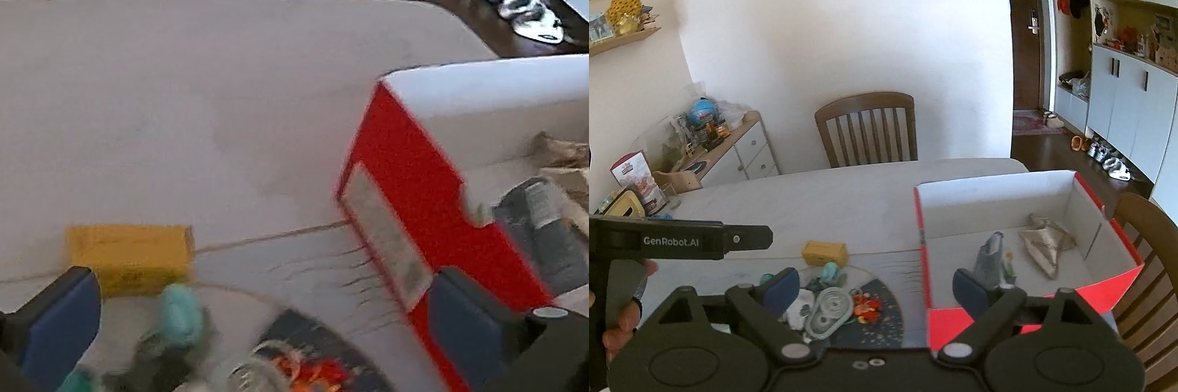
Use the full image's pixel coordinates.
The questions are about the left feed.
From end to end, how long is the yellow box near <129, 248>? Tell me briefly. around 0.073 meters
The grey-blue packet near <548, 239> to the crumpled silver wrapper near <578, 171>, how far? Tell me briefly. 0.114 meters
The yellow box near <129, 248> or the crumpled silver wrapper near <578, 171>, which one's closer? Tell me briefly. Pretty sure it's the yellow box.
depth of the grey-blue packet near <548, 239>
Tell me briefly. I'd say 0.393 meters.
